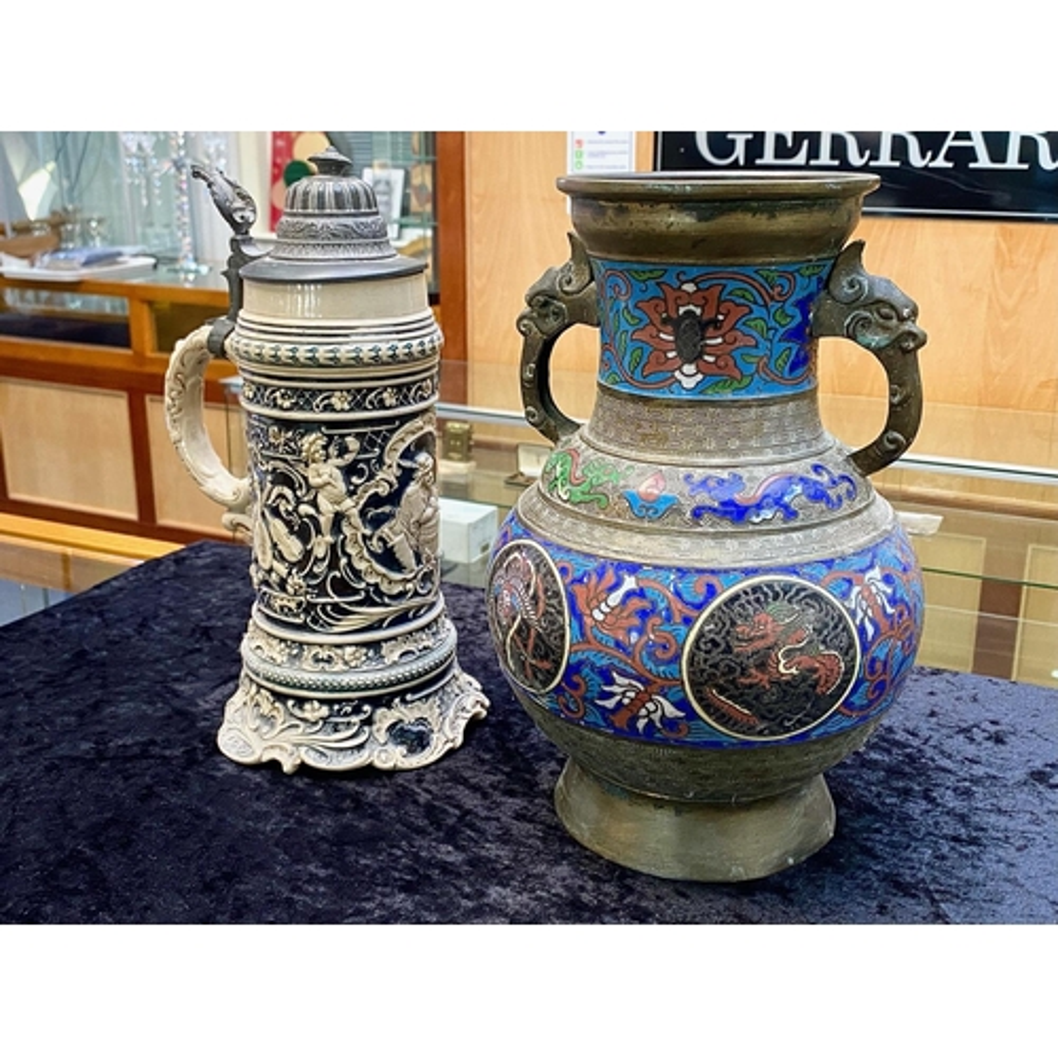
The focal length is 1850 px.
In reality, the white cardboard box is 4 cm wide.
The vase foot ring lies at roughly 88 cm from the camera.
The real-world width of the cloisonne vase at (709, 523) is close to 18 cm.
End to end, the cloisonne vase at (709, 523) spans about 32 cm.
